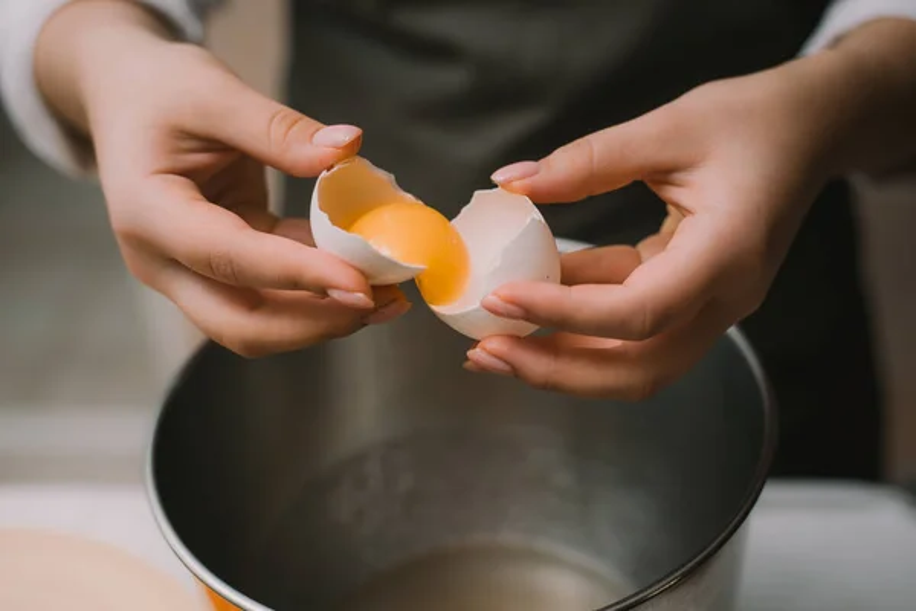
what depth is the eggshell half at <499, 260> at
Round it. Reply in plain English.
Roughly 46 centimeters.
The cracked egg is how far from the camera? Round it. Reply in plain English.
The cracked egg sits about 47 centimeters away.
how far the eggshell half at <499, 260> from the cracked egg at <435, 243>
Round it. Reply in plain English.
The distance is about 2 centimeters.
Longest visible extent of the cracked egg? Round it. Reply in plain English.
It's 8 centimeters long.
Judging by the image, how wide do you think the eggshell half at <499, 260> is? Round it. Reply in plain English.
5 centimeters
